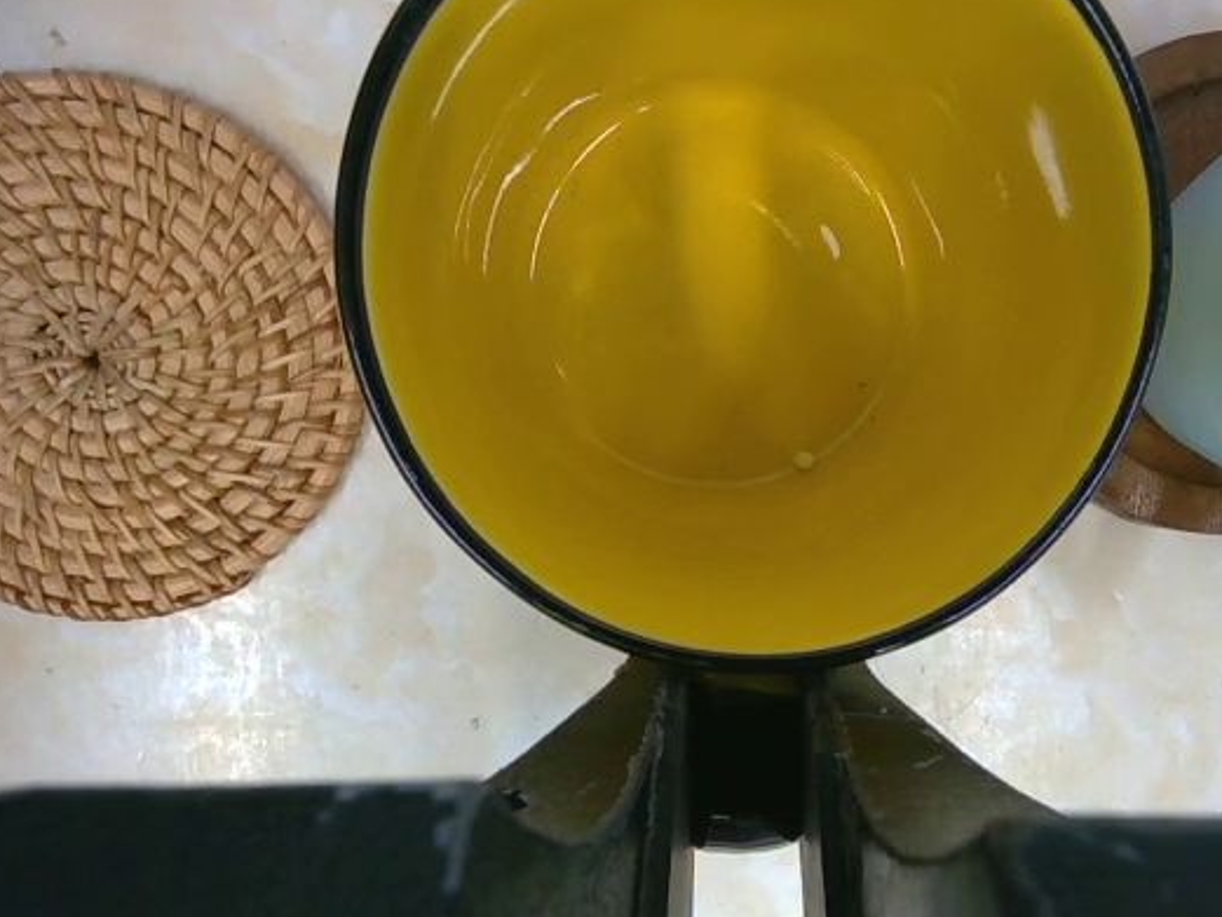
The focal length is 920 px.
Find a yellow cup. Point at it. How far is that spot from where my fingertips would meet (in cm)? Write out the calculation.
Where the fingertips would meet: pixel (754, 628), depth ≈ 14.9 cm
Yellow cup: pixel (754, 261), depth ≈ 14.5 cm
Forward = object depth − fingertip depth = 14.5 − 14.9 = -0.4 cm
Right of the fingertips ≈ 0.0 cm
Down from the fingertips ≈ -5.8 cm
Total distance = √(forward² + right² + down²) = √((-0.4)² + 0.0² + (-5.8)²) = 5.8 cm
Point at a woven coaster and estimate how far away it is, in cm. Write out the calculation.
Location: (177, 402)
Edge pixels: (173, 94), (173, 610)
Size in the image = 610 − 94 = 516 px
Physical size ≈ 10.3 cm
Distance = focal length × physical size / size in the image = 920 × 10.3 / 516 = 18.4 cm
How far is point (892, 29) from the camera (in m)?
0.112
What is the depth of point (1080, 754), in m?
0.219
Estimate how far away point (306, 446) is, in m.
0.186
